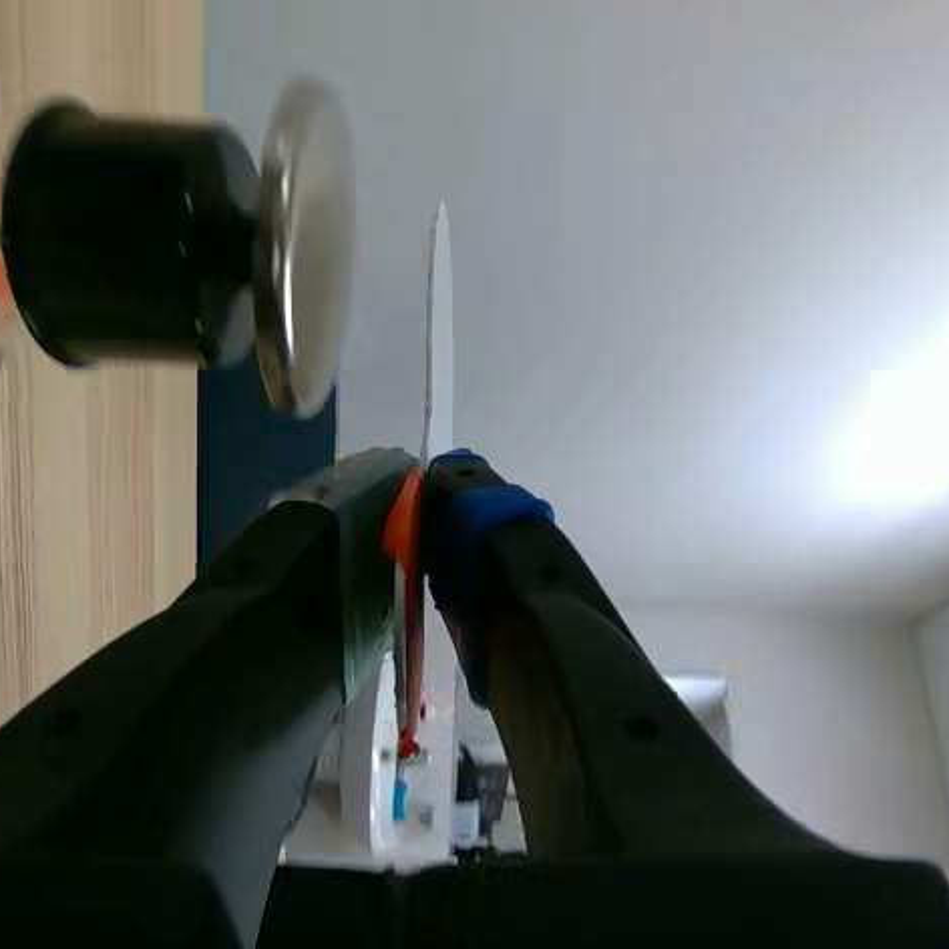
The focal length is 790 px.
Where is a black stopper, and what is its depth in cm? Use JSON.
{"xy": [129, 226], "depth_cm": 10.1}
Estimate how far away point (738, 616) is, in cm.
274.2
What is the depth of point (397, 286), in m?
1.344
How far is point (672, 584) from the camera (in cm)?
251.2
